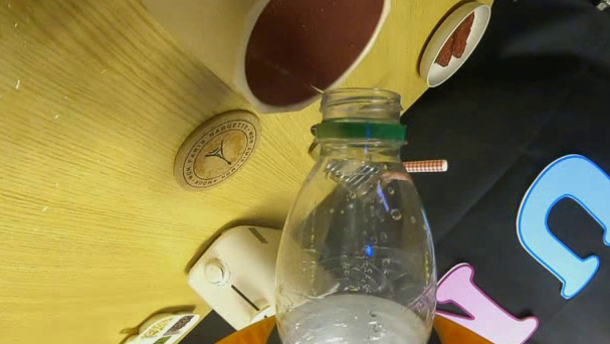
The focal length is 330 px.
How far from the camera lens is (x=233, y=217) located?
1.356 feet

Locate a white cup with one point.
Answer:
(268,11)

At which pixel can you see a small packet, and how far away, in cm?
[160,334], 44.0 cm

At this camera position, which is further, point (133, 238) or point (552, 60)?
point (552, 60)

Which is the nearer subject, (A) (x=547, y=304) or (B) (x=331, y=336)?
(B) (x=331, y=336)

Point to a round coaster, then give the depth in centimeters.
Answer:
[216, 151], 31.7 centimeters

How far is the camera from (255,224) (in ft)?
1.52

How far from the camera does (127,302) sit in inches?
13.45

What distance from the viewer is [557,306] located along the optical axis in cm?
51.7

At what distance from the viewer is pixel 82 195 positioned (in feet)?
0.73

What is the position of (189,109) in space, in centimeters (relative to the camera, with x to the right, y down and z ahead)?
(-9.9, -6.0, 26.4)

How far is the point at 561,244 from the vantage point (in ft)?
1.80

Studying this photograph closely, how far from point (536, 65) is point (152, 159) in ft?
2.87

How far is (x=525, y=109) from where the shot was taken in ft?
2.11

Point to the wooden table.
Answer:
(37, 207)

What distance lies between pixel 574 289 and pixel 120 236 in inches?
33.35

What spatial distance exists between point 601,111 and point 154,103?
0.95 m

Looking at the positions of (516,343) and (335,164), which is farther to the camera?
(516,343)

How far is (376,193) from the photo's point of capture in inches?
3.93

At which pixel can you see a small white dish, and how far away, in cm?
(454, 44), 51.7 cm

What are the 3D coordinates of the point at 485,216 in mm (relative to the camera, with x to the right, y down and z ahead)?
(378, 109, 614)

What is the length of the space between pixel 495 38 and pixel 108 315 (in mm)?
1046

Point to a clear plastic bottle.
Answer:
(355, 278)
